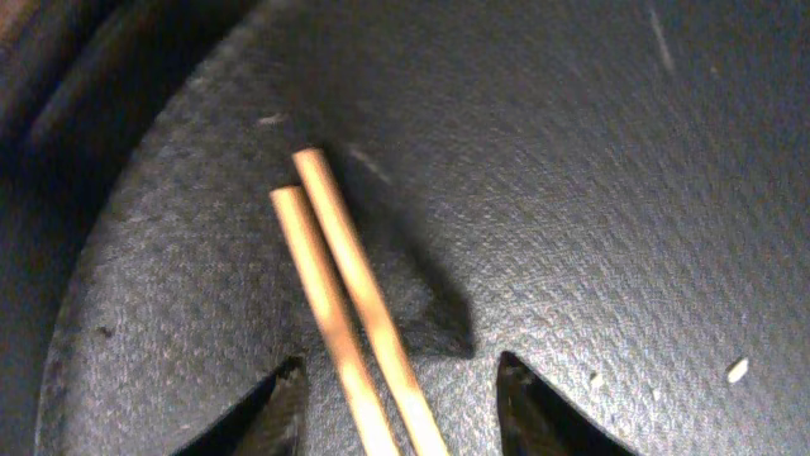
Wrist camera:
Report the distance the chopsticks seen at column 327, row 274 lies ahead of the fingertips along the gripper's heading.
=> 0.006 meters
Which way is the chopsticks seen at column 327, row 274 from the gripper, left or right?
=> left
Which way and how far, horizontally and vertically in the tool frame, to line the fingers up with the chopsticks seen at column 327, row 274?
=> left 0.016 meters and up 0.024 meters
